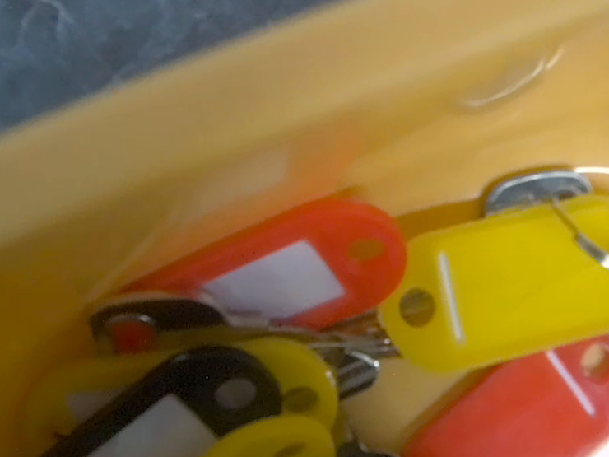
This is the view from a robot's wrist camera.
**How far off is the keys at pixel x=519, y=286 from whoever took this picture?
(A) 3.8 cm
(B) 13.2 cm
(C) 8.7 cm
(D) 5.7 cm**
C

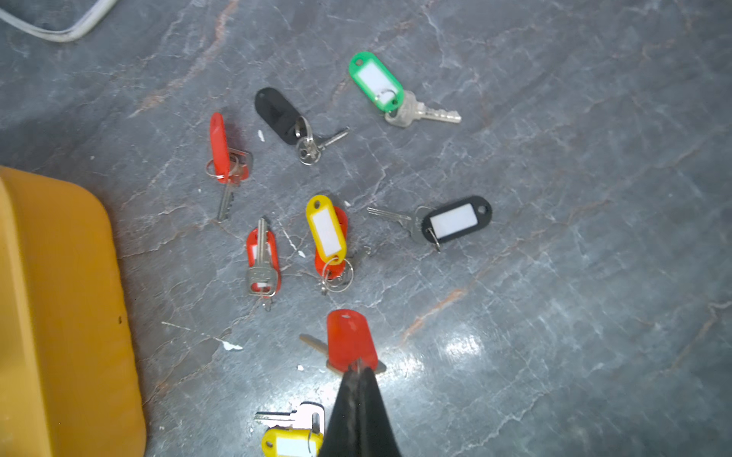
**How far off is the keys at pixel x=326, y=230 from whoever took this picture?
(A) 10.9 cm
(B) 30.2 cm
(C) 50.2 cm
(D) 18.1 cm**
D

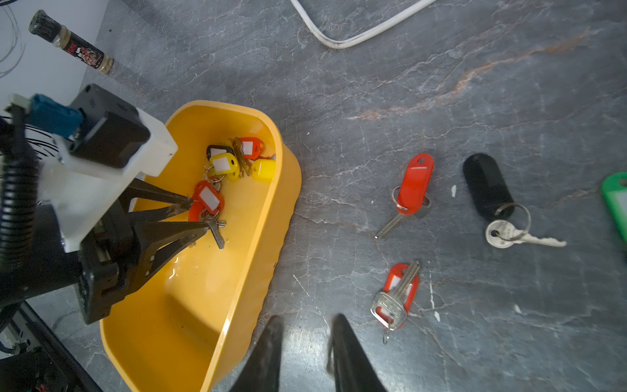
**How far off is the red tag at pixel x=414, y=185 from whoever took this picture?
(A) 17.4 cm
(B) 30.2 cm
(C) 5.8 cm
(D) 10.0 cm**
A

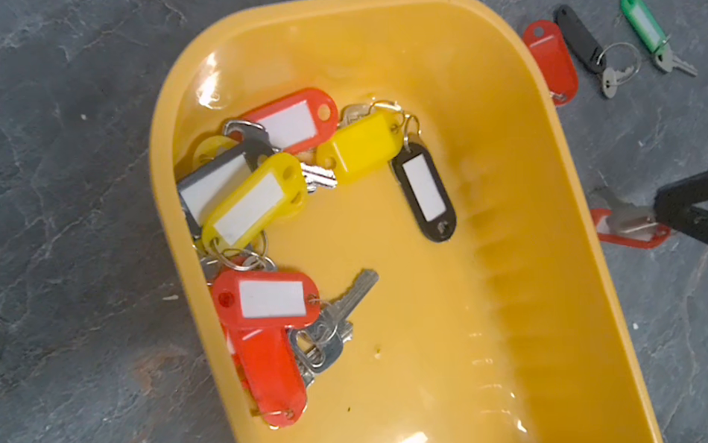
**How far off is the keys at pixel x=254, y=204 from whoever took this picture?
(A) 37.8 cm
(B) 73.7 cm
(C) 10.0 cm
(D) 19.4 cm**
D

